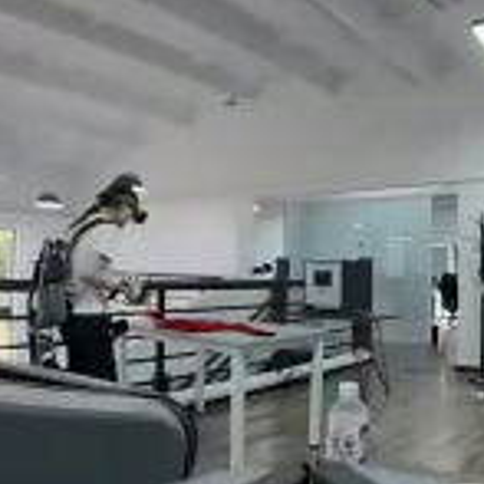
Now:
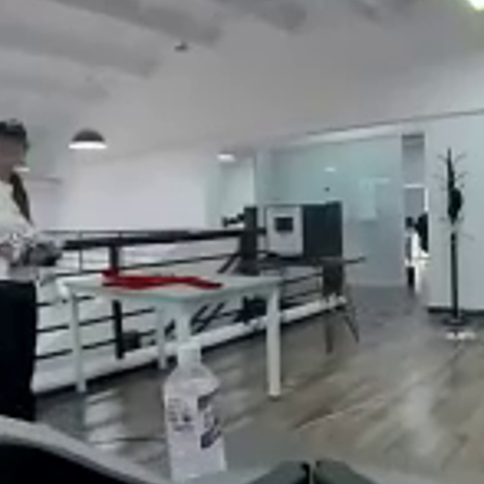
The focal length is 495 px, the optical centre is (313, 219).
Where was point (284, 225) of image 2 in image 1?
[323, 278]
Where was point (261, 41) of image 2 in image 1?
[302, 99]
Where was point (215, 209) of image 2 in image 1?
[245, 258]
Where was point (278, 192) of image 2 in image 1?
[308, 245]
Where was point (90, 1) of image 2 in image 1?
[145, 52]
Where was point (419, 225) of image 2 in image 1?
[444, 285]
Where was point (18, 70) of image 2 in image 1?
[65, 110]
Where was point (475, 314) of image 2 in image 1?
out of view
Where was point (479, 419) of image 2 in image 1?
out of view
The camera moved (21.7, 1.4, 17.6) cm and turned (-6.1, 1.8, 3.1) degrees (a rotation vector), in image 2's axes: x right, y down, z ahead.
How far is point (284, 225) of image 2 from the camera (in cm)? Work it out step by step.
Match in image 1: (323, 278)
Lens distortion: small
With the camera's turn undone = (323, 278) rotated by (6.1, -1.8, -3.1) degrees = (309, 225)
Shift in x = 309 - 284 = 25 px
Pixels from centre = 309 - 313 = -4 px
Depth = (focal length * move right - pixels from centre * move ahead) / shift = (495 * 21.7 - (-4) * 17.6) / 25 = (10741.5 - (-70.4)) / 25 = 10811.9 / 25 = 432.5 cm
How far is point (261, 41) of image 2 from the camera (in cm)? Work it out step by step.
Match in image 1: (302, 99)
Lens distortion: too large to triangulate
Estimated depth ≈ 629.3 cm
